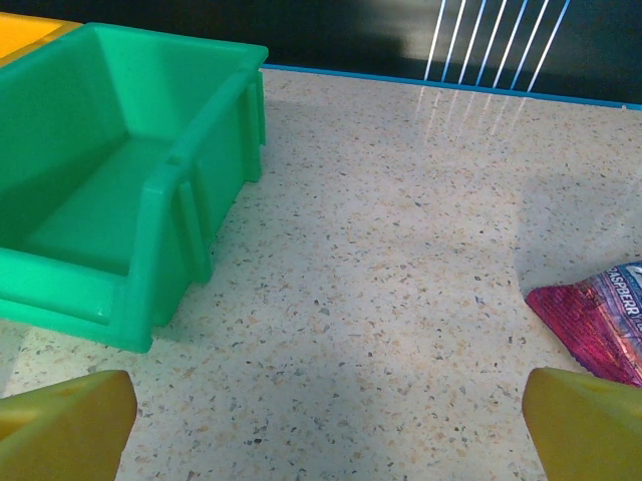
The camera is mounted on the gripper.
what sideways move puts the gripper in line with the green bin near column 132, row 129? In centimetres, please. 14.4 centimetres to the left, approximately.
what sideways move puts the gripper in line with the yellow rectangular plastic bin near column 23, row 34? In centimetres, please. 20.2 centimetres to the left, approximately.
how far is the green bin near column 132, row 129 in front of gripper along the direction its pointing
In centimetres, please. The green bin near column 132, row 129: 23.0 centimetres.
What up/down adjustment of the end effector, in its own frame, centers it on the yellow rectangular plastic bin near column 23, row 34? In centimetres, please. The gripper's vertical error to the yellow rectangular plastic bin near column 23, row 34, expressed in its own frame, is 8.3 centimetres up.
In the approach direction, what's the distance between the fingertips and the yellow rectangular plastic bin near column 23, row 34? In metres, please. The yellow rectangular plastic bin near column 23, row 34 is 0.226 metres ahead.
